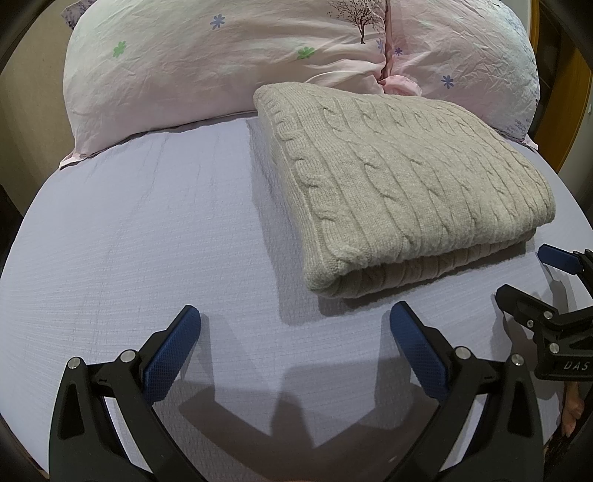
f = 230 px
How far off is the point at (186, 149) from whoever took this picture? I'd estimate 21.4 cm.
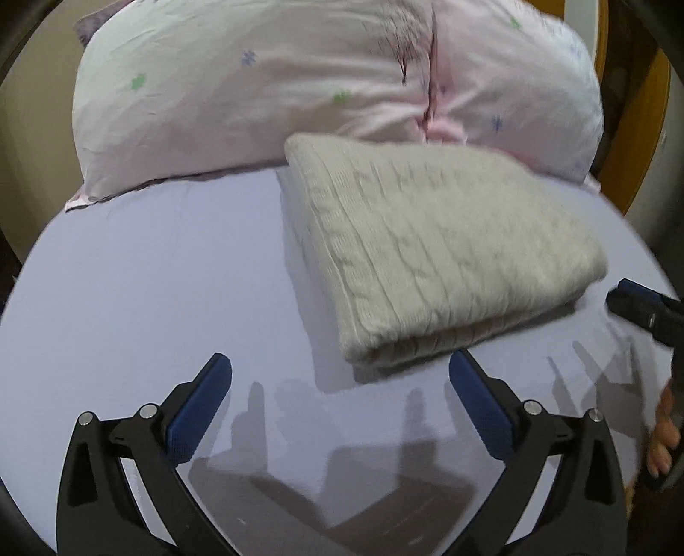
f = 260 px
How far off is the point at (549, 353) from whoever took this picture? I'd estimate 13.6 cm.
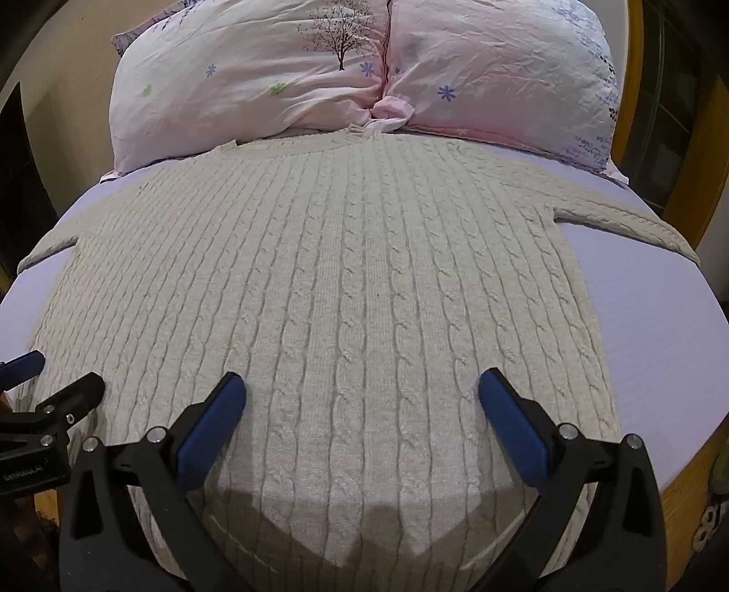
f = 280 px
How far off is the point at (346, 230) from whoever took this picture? I'd estimate 17.0 cm.
